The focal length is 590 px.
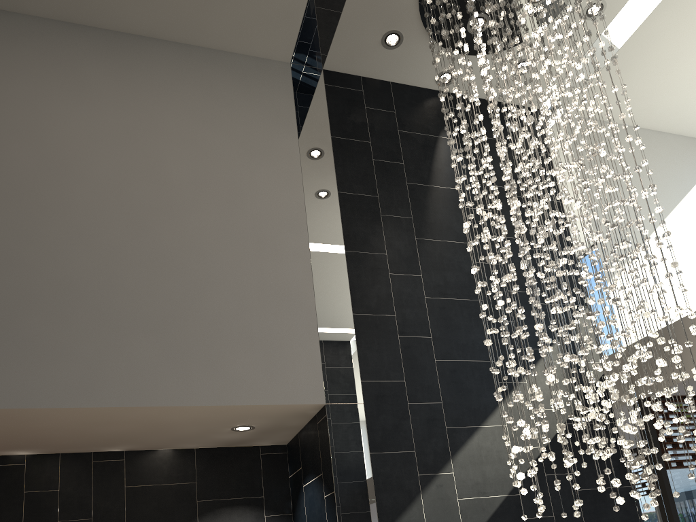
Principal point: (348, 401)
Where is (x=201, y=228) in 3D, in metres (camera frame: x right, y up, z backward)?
(-1.10, 1.30, -4.40)

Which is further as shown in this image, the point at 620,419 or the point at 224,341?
the point at 224,341

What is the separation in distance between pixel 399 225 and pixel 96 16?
9.36ft

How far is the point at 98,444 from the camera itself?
4685 millimetres

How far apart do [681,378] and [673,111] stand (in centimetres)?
466

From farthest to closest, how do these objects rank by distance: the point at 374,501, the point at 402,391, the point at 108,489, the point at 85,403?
the point at 108,489
the point at 402,391
the point at 374,501
the point at 85,403

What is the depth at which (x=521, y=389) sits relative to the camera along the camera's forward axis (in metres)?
4.90

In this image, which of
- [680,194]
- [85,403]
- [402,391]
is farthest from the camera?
[680,194]

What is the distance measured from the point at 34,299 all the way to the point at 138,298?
0.65m

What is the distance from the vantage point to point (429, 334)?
477 cm

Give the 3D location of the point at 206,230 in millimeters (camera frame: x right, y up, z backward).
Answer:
(-1061, 1292, -4409)

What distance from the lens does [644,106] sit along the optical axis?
617cm

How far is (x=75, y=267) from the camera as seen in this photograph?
13.2 ft

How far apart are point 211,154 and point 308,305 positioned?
1.44 m

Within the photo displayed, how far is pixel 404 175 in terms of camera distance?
5192 mm

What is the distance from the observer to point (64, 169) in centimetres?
419

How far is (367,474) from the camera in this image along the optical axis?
4.24 metres

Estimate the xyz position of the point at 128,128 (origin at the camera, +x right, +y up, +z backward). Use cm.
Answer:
(-167, 208, -446)

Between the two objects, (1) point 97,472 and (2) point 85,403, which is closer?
(2) point 85,403

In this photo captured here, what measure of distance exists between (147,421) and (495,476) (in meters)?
2.65

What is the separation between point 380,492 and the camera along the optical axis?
422 centimetres

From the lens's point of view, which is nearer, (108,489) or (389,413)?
(389,413)

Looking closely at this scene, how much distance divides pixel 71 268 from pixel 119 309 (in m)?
0.42
